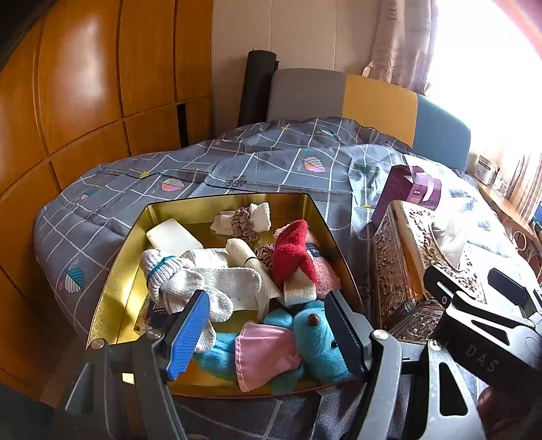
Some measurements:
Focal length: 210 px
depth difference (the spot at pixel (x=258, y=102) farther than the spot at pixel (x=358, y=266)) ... 69.3 cm
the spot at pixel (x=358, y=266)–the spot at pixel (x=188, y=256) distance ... 23.7 cm
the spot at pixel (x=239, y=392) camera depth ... 16.0 cm
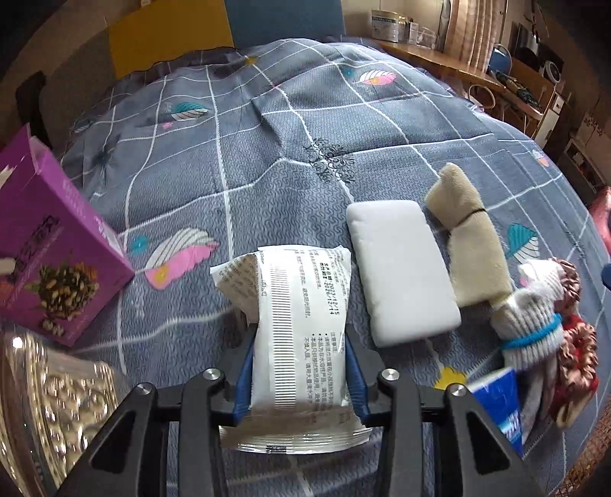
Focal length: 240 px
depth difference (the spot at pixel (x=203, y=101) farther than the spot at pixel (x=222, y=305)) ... 17.9 cm
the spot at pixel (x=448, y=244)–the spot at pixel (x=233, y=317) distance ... 16.4 cm
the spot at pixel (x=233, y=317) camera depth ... 13.7 cm
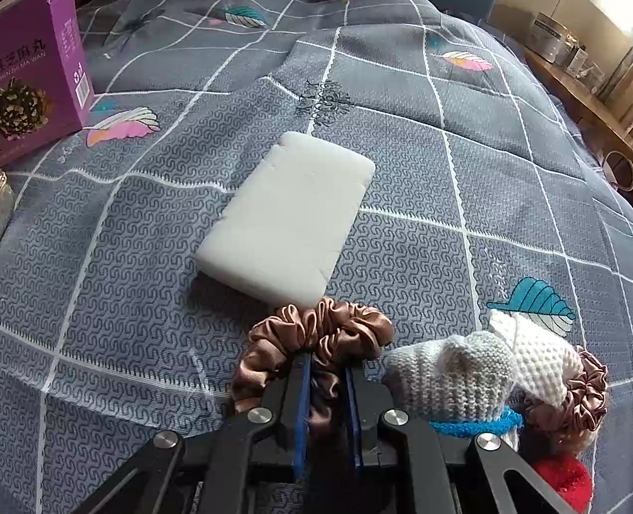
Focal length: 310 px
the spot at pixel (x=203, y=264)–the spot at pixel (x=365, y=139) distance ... 14.3 cm
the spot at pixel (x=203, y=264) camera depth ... 12.2 cm
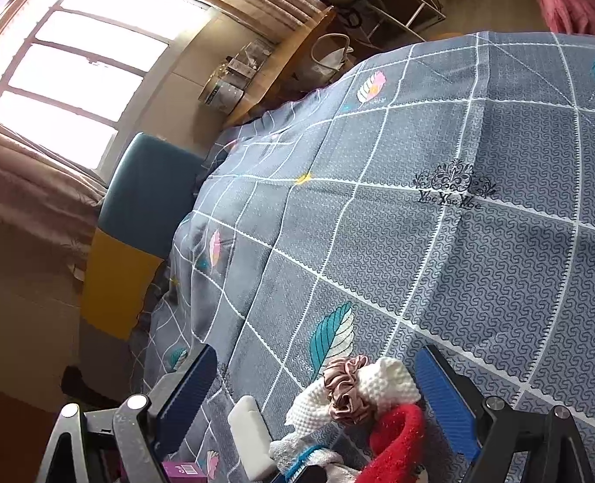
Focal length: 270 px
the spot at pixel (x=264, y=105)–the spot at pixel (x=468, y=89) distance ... 62.8 cm
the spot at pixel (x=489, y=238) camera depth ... 14.5 cm
